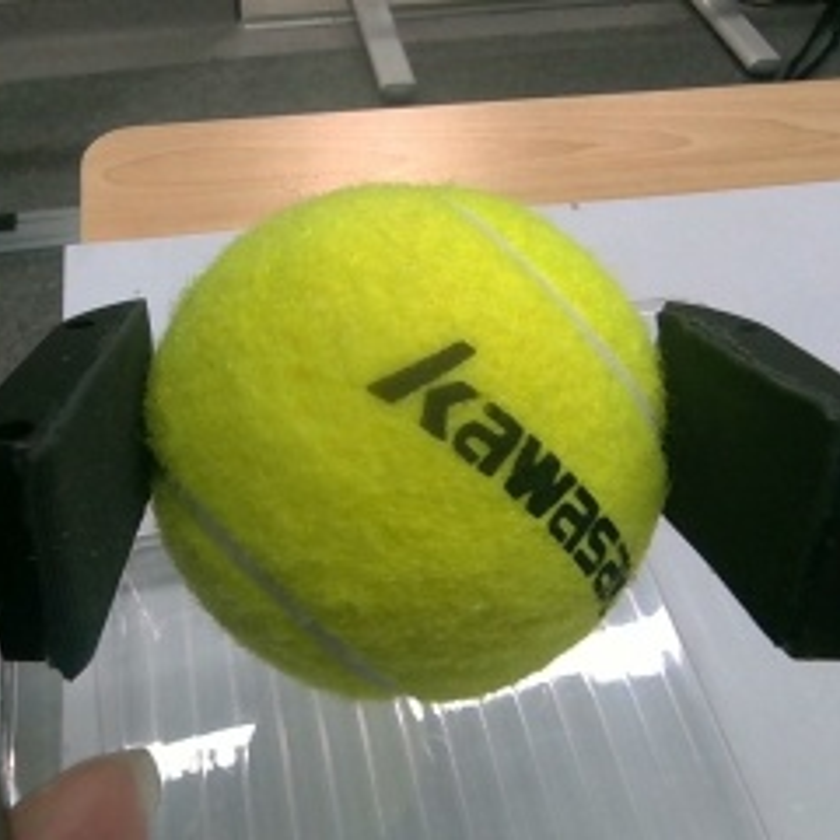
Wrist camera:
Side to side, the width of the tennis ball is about 5 cm.
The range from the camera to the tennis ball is 7 cm.
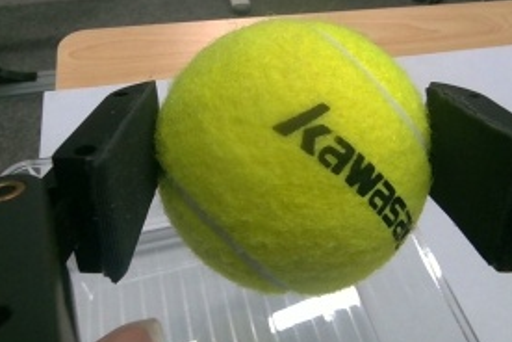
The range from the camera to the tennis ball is 7 cm.
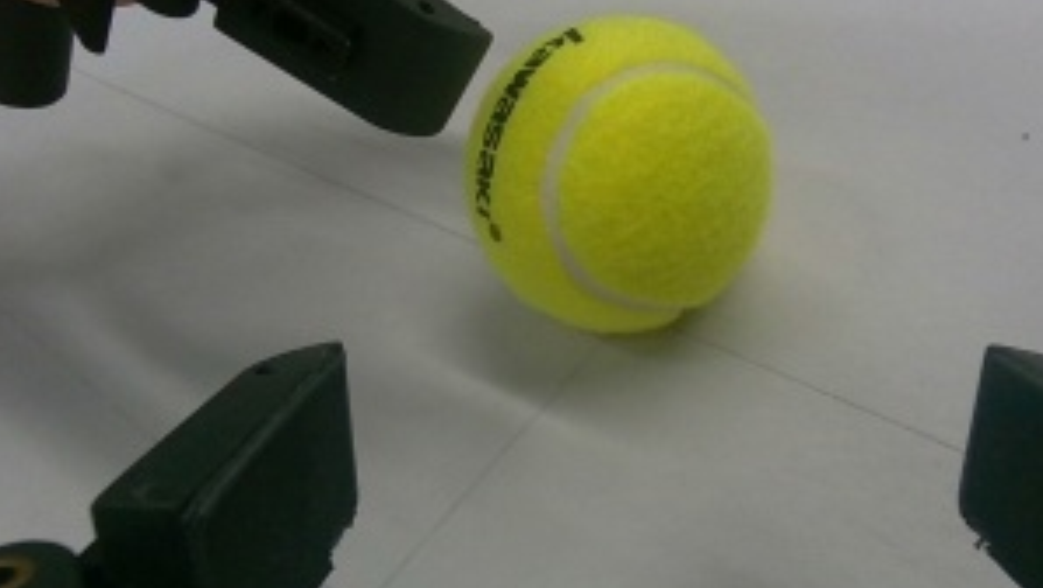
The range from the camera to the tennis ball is 14 cm.
